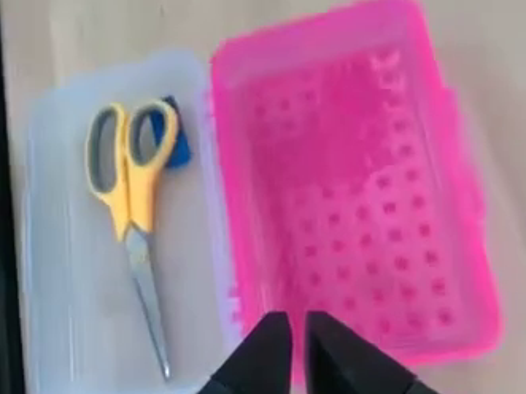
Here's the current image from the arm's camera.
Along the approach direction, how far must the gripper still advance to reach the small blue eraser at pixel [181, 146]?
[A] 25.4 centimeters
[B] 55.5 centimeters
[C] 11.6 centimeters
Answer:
A
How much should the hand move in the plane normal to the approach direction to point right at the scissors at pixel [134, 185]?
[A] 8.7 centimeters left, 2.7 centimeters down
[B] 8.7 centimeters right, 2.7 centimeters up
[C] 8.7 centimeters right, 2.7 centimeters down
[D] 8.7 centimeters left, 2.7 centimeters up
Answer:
A
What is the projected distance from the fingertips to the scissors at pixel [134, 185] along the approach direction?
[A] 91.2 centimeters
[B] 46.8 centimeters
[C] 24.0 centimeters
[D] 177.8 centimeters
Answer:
C
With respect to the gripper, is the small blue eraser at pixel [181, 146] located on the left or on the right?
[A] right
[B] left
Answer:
B
